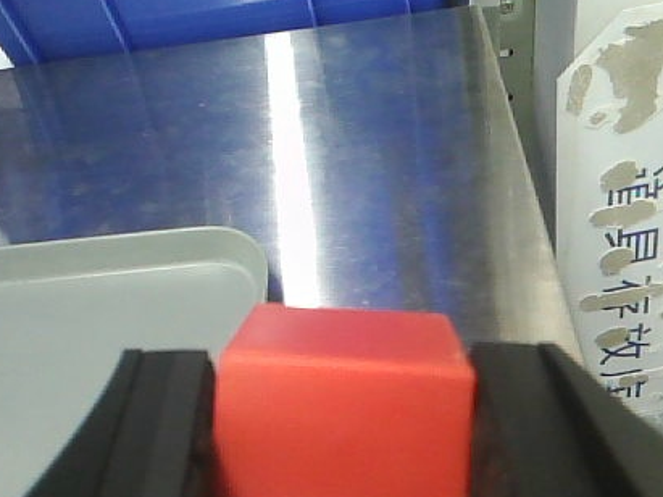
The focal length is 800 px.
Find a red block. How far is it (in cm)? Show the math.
Position in the image: (342, 381)
Edge pixels: (216, 450), (469, 457)
Span in pixels = √((469 - 216)² + (457 - 450)²) = 253 px
True span ≈ 3.2 cm
Depth = focal length · true span / span in pixels = 800 · 3.2 / 253 = 10.1 cm
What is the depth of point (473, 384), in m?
0.103
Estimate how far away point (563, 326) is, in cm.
33.4
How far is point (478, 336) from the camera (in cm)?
33.6
